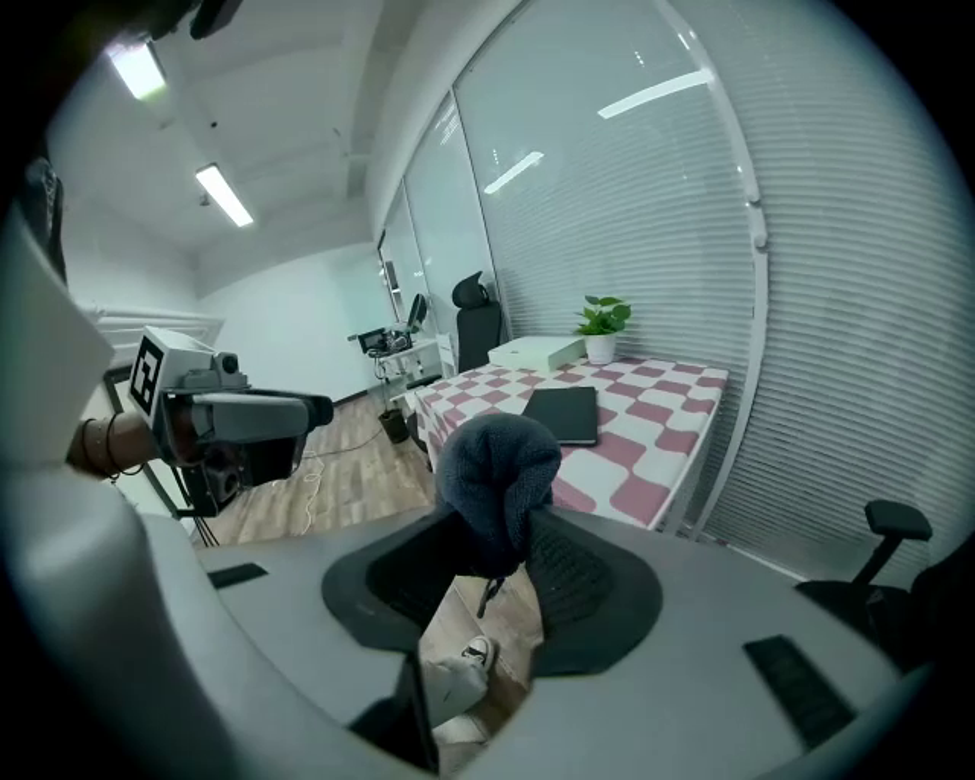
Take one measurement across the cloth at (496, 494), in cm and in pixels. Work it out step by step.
Physical span ~ 4.9 cm
Edge pixels: (436, 478), (536, 505)
Apparent span = sqrt((536 - 436)**2 + (505 - 478)**2) = 104 px
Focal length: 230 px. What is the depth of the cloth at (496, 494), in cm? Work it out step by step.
Depth = focal length * physical span / apparent span = 230 * 4.9 / 104 = 10.8 cm
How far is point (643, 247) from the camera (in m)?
0.549
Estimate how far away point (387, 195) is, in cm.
203.5
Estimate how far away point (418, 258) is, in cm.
196.7
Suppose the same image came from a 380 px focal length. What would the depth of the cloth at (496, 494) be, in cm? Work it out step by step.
Depth = focal length * physical span / apparent span = 380 * 4.9 / 104 = 17.9 cm
